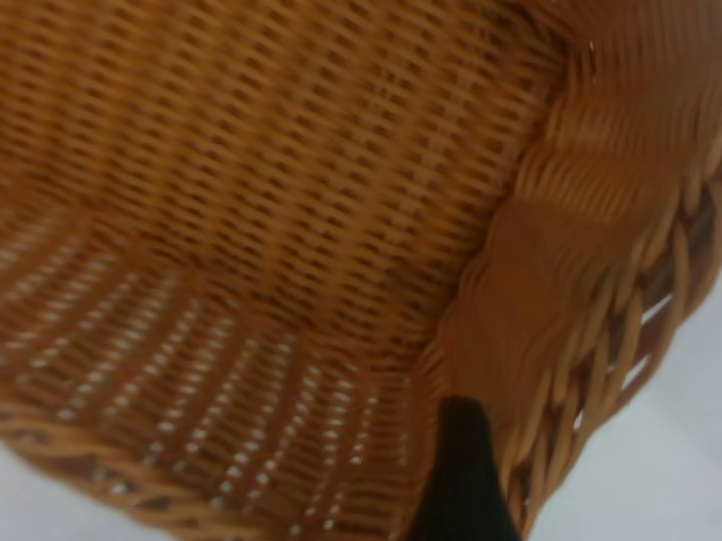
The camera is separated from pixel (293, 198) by 0.235 m.
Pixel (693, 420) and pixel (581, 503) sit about 0.049 m from each other.
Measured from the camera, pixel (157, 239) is 0.246 m away.
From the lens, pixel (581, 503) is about 0.252 m away.
